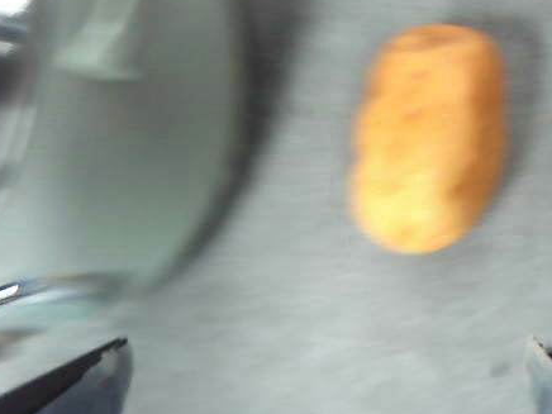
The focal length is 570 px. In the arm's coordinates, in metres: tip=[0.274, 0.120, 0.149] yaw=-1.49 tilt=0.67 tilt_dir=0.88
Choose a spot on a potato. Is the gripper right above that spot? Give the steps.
Potato: at (429, 124)
Where the gripper would land: (492, 324)
Error right in the picture ~ -0.011 m
Error up in the picture ~ 0.080 m
Picture right, in the arm's axes = (cos(yaw), sin(yaw)) = (cos(-1.49), sin(-1.49)) = (0.081, -0.997)
Picture up, in the arm's axes = (-sin(yaw), cos(yaw)) = (0.997, 0.081)
Move = error right * picture right + error up * picture up = -0.011 * (0.081, -0.997) + 0.080 * (0.997, 0.081) = (0.079, 0.017) m
Goal = tip + move = (0.274, 0.120) + (0.079, 0.017) = (0.353, 0.137) m
Distance to move = sqrt(0.079**2 + 0.017**2) = 0.081 m
Lined up (within 0.02 m)? 0.081 >= 0.02, so no
